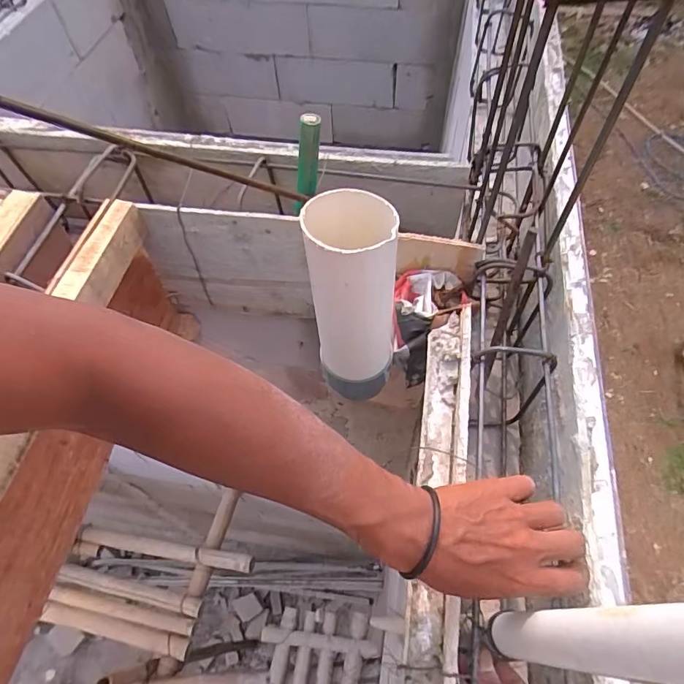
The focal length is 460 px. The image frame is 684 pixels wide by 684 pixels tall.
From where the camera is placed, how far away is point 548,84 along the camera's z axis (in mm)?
813

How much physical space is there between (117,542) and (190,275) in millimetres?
1671

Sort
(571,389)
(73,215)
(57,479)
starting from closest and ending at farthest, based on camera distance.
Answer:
(571,389)
(57,479)
(73,215)

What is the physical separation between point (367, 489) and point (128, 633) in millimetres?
1911

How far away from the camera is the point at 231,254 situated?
663mm

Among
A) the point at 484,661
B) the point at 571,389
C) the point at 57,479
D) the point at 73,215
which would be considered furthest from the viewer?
the point at 73,215

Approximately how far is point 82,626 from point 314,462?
2.013 meters

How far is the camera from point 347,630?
165.5cm

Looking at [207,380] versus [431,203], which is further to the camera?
[431,203]

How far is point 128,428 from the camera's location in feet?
0.793

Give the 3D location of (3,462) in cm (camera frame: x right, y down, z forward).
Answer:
(-32.8, 11.6, 45.0)

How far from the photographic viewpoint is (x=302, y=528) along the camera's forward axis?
8.294 ft

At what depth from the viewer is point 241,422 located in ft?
0.838

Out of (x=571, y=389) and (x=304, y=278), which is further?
(x=304, y=278)

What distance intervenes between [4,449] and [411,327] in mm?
440

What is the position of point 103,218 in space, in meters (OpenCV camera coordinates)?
(-0.306, -0.158, 0.596)

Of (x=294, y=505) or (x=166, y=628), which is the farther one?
(x=166, y=628)

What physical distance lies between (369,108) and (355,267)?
2.042 metres

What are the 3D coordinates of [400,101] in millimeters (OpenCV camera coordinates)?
(263, -1087, 2104)

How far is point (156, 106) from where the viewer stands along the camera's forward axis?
6.934 ft

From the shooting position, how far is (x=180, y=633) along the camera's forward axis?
1710 mm

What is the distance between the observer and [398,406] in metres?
0.958

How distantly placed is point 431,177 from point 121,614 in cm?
190.7
